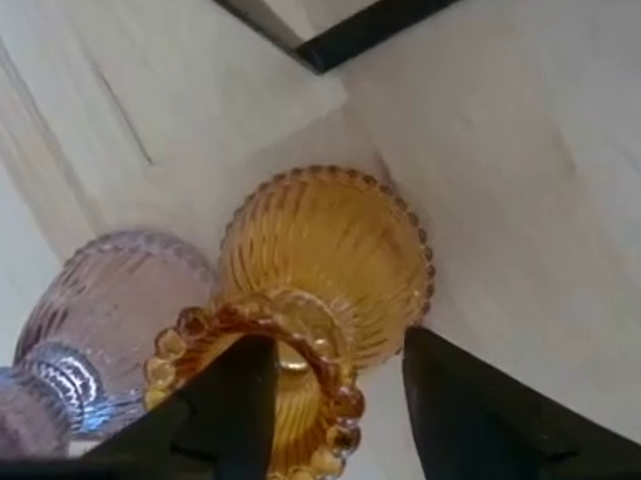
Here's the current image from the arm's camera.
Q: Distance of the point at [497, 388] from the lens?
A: ~0.078 metres
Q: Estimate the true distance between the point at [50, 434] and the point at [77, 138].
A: ~0.103 metres
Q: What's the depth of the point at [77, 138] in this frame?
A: ~0.179 metres
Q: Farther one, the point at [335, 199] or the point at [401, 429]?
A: The point at [401, 429]
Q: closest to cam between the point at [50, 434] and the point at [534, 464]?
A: The point at [534, 464]
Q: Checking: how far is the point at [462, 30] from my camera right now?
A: ~0.154 metres
